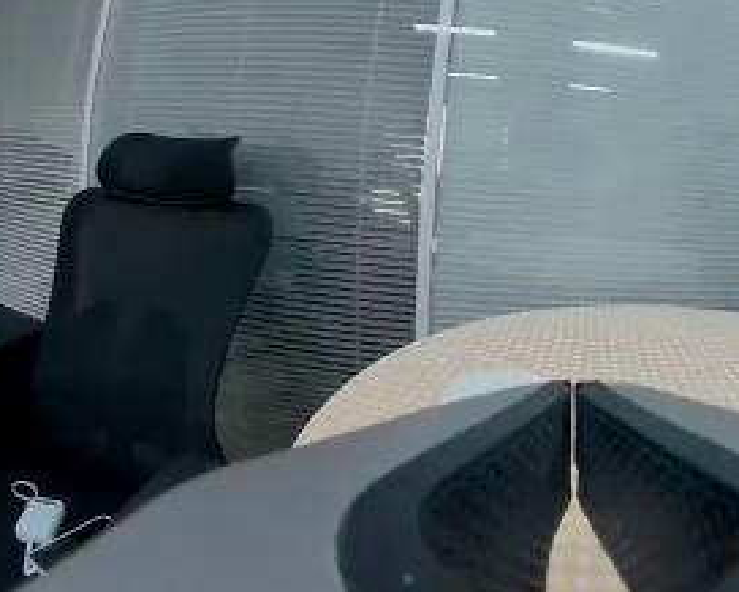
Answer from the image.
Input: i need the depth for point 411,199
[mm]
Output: 970 mm or so.
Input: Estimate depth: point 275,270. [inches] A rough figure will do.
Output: It's about 45 in away.
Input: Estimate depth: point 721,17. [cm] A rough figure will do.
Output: It's about 58 cm away.
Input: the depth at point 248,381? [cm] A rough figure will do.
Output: 126 cm from the camera.
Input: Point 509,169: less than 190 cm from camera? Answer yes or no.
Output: Yes.
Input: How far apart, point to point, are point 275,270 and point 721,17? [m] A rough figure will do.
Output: My estimate is 1.33 m.
